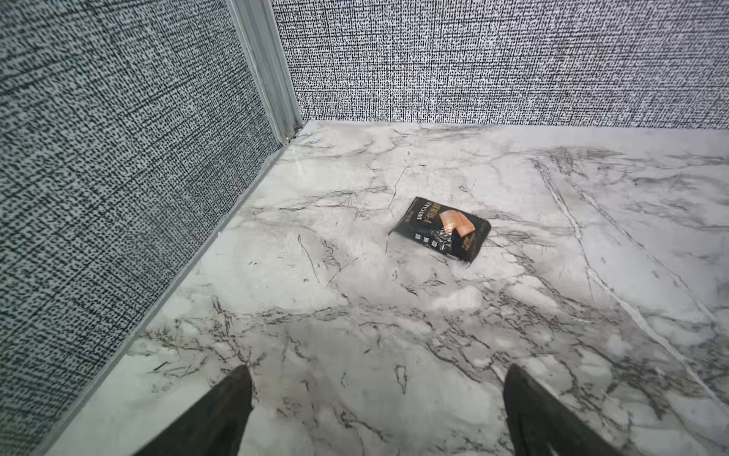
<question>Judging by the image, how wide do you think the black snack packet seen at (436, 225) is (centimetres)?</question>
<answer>4.0 cm</answer>
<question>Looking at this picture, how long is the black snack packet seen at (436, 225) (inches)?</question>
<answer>Estimated 2.7 in.</answer>
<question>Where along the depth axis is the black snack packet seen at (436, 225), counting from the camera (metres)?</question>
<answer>Depth: 0.221 m.</answer>
